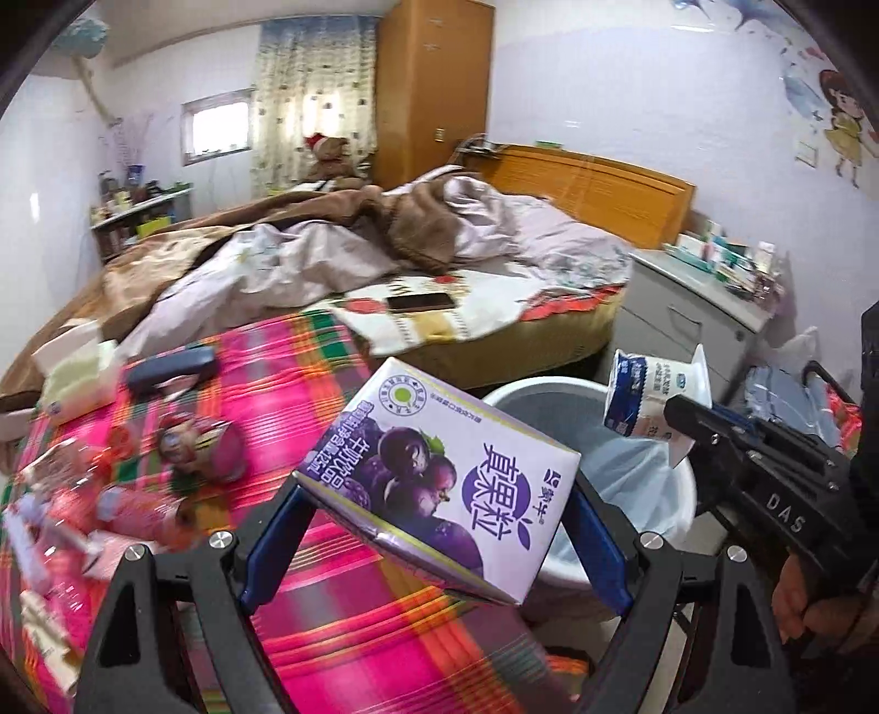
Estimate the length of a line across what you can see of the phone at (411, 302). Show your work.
Actual span: about 15.2 cm
Edges: (388, 305), (453, 299)
Apparent span = sqrt((453 - 388)^2 + (305 - 299)^2) = 65 px
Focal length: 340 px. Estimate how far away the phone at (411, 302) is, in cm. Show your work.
Depth = focal length * actual span / apparent span = 340 * 15.2 / 65 = 79.5 cm
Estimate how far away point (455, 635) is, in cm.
16.7
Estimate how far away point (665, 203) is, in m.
0.845
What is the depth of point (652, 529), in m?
0.266
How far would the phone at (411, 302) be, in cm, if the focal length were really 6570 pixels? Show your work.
Depth = focal length * actual span / apparent span = 6570 * 15.2 / 65 = 1536.4 cm
